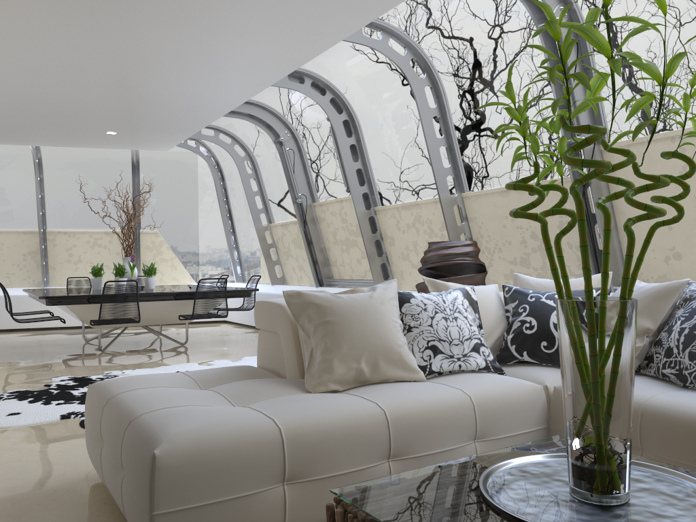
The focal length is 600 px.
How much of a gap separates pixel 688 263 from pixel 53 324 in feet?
31.6

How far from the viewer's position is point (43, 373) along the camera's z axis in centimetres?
603

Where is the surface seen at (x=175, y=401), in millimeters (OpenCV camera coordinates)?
(-714, 579, 2488)

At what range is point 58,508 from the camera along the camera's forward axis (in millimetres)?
2616

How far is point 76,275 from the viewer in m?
10.8

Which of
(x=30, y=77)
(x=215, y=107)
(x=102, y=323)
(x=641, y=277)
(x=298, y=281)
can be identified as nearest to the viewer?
(x=641, y=277)

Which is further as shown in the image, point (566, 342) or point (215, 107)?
point (215, 107)

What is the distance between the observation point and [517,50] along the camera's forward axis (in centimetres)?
499

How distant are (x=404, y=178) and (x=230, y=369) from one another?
4033mm

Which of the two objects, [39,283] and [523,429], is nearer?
[523,429]

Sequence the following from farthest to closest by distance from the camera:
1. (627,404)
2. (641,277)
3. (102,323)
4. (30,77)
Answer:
1. (102,323)
2. (30,77)
3. (641,277)
4. (627,404)

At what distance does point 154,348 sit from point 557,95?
5748 millimetres

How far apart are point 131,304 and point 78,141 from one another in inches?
123

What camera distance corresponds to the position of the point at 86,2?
4.21 meters

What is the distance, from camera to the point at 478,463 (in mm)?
1848

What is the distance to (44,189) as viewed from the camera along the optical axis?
33.9 feet

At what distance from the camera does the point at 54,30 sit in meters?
4.70

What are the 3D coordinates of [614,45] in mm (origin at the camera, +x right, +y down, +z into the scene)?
(1910, -1549, 4327)

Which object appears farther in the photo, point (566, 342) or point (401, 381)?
point (401, 381)

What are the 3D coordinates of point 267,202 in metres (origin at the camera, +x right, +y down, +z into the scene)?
(-1.32, -0.95, 9.87)

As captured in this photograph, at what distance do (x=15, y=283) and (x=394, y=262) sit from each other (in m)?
7.17

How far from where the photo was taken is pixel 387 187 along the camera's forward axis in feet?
23.2

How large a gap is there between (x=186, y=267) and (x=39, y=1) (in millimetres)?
7555
